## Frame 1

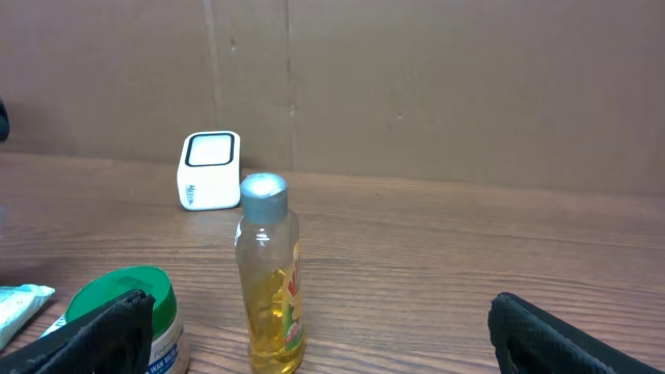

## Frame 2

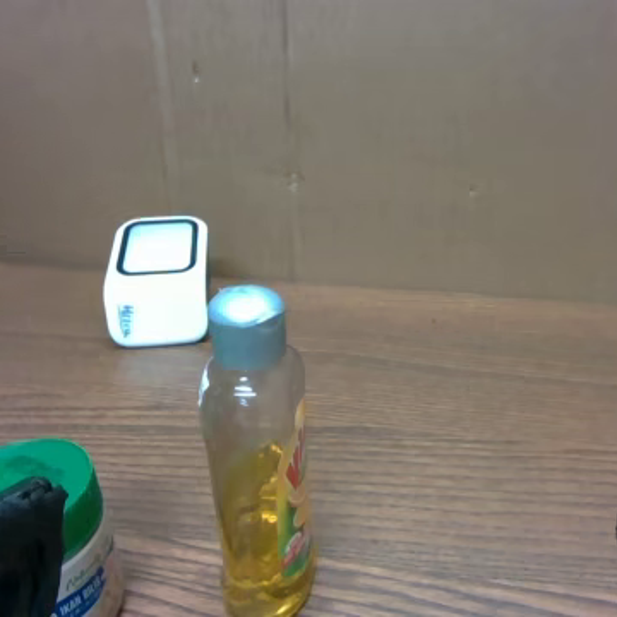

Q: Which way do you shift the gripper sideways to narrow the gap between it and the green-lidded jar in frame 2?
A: left
